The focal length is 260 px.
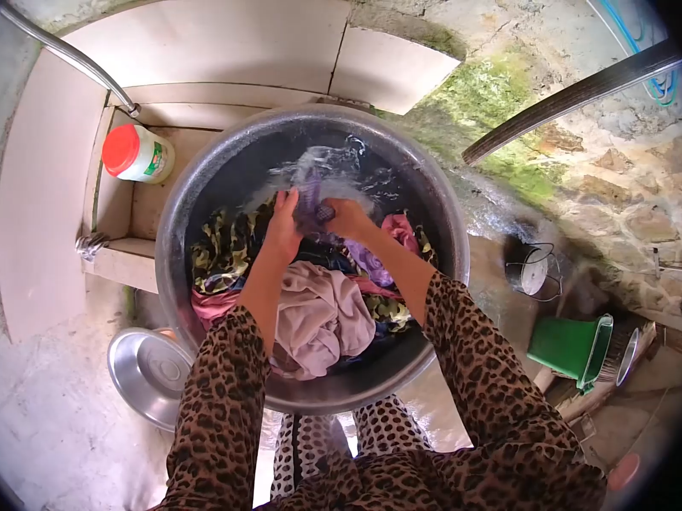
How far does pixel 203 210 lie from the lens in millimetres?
567

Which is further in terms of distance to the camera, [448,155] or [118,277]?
[448,155]

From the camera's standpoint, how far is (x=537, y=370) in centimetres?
146.3

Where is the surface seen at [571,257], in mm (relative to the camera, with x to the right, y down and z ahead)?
(2041, 56, 1646)

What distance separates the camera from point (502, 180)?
0.964 m

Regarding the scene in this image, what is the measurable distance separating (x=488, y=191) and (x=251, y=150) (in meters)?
1.058

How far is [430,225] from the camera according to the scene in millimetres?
592

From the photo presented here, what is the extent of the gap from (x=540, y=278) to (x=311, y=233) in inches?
51.86

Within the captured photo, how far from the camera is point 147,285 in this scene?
0.612 metres

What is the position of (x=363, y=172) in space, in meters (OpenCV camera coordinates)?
(0.052, -0.183, 0.560)

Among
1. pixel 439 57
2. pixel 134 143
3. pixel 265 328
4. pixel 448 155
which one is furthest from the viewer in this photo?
pixel 448 155

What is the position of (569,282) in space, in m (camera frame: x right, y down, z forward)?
(1.914, 0.261, 1.556)

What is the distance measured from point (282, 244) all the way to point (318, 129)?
0.272m

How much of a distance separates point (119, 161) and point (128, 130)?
0.096 m

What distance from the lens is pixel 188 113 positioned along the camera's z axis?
0.644m

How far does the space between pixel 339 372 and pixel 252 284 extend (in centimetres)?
39.0

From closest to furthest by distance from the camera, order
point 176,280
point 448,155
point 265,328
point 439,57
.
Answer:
point 265,328 < point 439,57 < point 176,280 < point 448,155

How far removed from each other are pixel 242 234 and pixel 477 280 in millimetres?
1268

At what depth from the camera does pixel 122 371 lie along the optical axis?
628 mm

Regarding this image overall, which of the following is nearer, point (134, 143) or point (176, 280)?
point (176, 280)

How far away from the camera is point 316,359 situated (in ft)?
1.704

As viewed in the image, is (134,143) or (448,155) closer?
(134,143)

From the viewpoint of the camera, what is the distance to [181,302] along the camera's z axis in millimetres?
490
